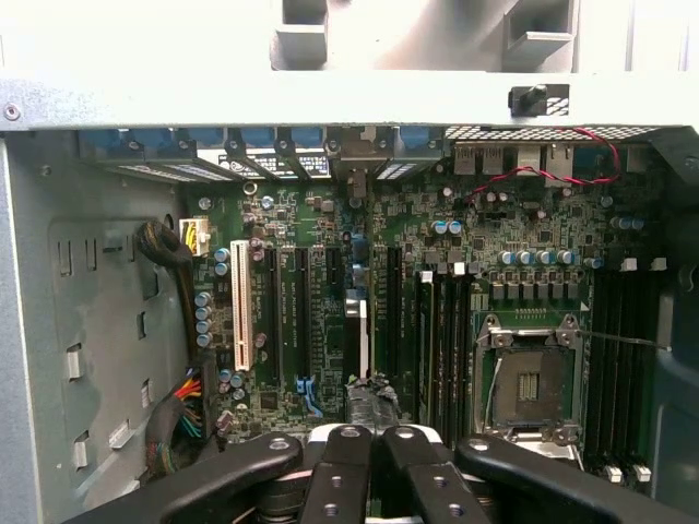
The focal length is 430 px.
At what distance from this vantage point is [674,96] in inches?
5.36

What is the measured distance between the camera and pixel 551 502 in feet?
0.284

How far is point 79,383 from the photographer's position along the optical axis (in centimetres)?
17.7

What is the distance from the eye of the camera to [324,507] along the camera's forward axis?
0.076m

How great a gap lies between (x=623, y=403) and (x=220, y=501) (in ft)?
1.030

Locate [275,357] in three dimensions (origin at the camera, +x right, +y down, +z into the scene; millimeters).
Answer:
(-49, 61, 291)

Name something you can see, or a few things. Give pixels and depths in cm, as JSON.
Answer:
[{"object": "motherboard", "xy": [437, 294], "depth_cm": 29.0}]

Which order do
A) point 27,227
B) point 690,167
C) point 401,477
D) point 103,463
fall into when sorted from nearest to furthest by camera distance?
1. point 401,477
2. point 27,227
3. point 103,463
4. point 690,167

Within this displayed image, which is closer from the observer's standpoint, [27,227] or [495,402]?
[27,227]

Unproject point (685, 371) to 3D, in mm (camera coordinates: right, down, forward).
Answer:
(222, 69, 280)

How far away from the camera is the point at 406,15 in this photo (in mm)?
291

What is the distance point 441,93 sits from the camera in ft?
0.441

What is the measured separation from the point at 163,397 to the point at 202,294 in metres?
0.069

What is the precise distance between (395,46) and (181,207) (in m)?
0.182

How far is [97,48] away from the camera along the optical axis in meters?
0.285

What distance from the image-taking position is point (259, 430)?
0.302 meters

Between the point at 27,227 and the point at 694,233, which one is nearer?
the point at 27,227

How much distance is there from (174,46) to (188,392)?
0.227m
